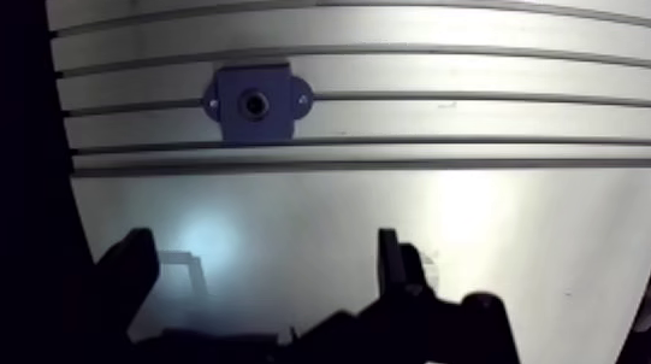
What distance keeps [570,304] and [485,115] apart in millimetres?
310

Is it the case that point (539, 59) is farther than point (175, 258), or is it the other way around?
point (175, 258)

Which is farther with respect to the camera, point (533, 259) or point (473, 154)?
point (533, 259)

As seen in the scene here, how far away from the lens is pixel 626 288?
552 mm

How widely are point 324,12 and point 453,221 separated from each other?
275mm

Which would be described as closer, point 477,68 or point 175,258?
point 477,68

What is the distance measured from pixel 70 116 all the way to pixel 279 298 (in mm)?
354

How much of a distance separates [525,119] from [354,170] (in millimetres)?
202

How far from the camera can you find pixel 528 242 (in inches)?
20.81

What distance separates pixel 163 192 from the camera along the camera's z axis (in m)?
0.525

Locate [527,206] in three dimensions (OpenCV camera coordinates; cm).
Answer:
(23.9, 2.9, 51.0)

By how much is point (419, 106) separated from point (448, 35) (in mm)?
83

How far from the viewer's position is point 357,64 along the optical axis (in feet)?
1.533

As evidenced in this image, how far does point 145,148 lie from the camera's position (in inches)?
20.53

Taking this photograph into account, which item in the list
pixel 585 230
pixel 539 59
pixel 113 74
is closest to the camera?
pixel 539 59

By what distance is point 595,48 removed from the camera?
0.439 metres

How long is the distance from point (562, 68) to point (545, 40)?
3.8cm

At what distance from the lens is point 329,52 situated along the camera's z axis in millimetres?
468

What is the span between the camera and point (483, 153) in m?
0.499

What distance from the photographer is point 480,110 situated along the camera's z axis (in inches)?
18.84

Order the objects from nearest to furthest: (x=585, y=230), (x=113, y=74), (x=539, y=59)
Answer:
(x=539, y=59), (x=113, y=74), (x=585, y=230)

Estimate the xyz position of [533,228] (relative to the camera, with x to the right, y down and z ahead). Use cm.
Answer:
(25.3, 5.6, 52.0)

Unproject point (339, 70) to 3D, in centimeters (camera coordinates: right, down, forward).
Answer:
(1.5, -11.6, 47.2)
